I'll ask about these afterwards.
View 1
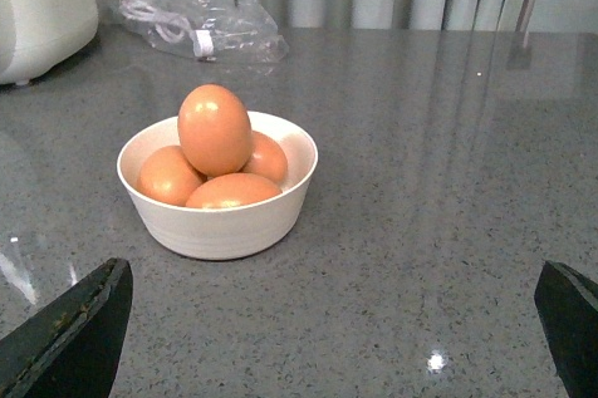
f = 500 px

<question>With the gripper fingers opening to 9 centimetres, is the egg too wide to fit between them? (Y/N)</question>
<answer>N</answer>
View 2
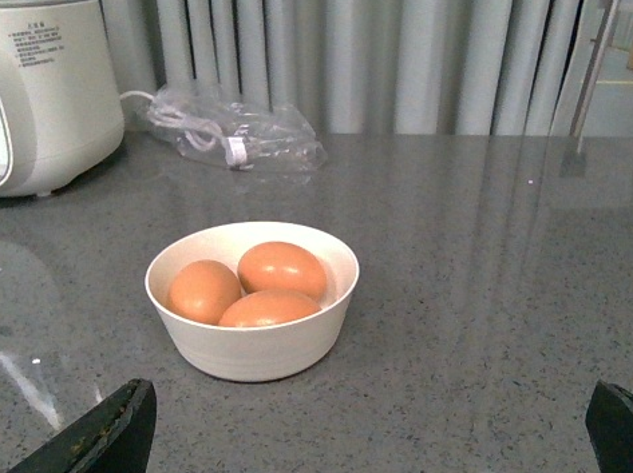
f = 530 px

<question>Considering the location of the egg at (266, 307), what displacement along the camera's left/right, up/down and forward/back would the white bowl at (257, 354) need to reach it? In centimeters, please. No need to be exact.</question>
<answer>right 0 centimetres / up 2 centimetres / forward 1 centimetre</answer>
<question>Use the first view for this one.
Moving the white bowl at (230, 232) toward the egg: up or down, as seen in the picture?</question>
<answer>up</answer>
